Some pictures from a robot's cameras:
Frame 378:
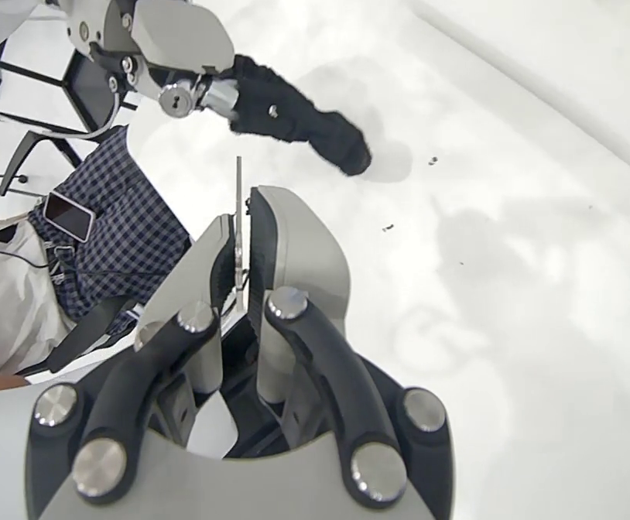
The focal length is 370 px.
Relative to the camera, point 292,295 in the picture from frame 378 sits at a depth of 9 centimetres.
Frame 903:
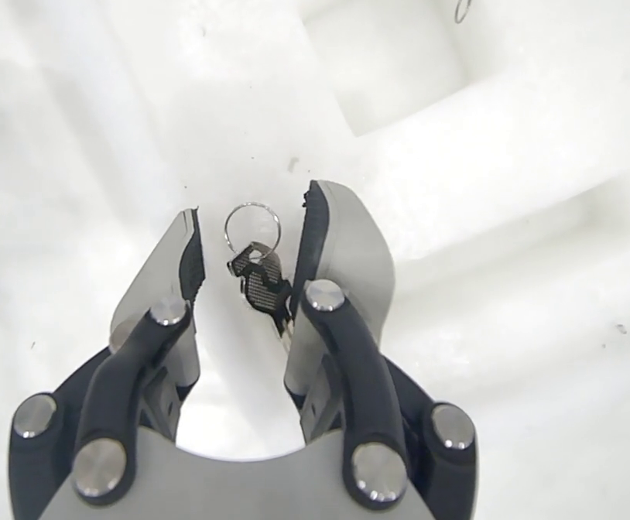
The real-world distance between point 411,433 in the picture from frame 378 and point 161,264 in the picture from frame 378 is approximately 75 centimetres.
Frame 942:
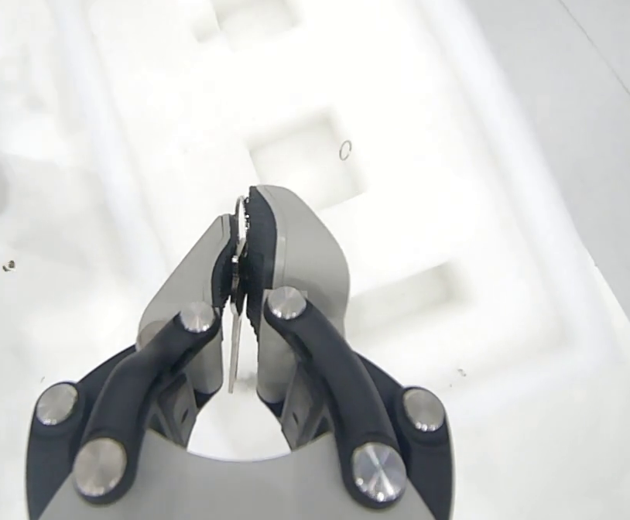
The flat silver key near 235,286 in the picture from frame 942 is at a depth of 12 centimetres.
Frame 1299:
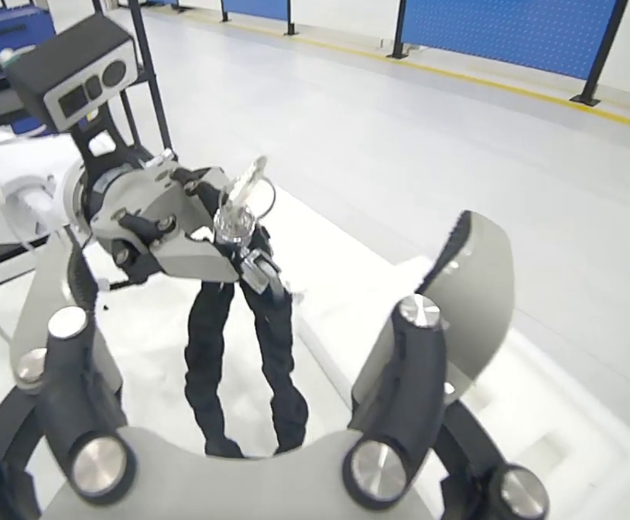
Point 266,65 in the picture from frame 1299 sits 334 centimetres from the camera.
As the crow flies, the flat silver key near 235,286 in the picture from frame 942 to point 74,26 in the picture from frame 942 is 18 centimetres.
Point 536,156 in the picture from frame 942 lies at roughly 19 centimetres from the camera.
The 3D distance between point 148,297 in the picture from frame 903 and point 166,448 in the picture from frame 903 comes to 4 centimetres.
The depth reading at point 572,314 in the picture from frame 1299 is 131 centimetres.
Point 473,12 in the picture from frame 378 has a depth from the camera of 33 centimetres.
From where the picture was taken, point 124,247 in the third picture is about 21 centimetres away.
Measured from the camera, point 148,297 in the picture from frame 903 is 9 centimetres away.
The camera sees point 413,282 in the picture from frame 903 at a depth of 16 centimetres.
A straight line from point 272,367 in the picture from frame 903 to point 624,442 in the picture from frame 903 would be 18 centimetres long.
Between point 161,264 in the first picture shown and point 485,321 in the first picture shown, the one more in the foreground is point 485,321 in the first picture shown.
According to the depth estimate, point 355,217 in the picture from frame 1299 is 166 centimetres from the camera.
